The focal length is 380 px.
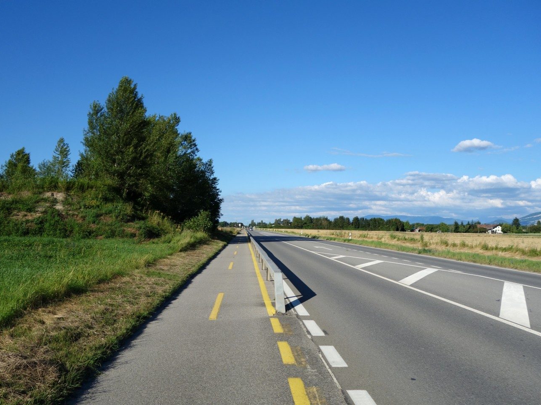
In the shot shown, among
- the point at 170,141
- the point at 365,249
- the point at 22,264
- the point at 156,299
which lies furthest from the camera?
the point at 170,141

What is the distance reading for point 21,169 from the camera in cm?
4528

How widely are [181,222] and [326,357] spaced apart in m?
36.5

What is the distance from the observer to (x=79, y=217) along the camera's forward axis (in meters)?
24.9

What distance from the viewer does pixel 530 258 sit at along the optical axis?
23631 mm

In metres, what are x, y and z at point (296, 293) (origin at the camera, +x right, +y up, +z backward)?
(0.67, -2.34, -9.88)

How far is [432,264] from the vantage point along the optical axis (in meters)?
18.1

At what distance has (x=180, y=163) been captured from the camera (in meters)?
40.6

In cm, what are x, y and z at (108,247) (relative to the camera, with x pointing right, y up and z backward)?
(-732, -204, -1738)

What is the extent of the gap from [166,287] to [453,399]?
312 inches

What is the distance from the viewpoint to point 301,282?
11.9 metres

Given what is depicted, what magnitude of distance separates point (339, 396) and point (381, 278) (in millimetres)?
9602

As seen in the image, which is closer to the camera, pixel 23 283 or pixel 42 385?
pixel 42 385

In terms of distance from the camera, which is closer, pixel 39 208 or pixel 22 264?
pixel 22 264

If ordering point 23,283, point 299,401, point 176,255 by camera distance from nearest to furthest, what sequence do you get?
point 299,401 < point 23,283 < point 176,255

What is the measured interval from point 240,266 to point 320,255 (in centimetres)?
829

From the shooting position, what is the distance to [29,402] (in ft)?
11.8

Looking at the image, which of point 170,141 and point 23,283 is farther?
point 170,141

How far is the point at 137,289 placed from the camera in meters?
9.40

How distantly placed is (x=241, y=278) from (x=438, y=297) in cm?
599

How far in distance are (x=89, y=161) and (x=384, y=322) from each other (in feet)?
106

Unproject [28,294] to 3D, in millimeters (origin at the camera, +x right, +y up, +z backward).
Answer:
(-4174, -1594, -6615)

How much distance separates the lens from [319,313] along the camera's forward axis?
7.60 metres
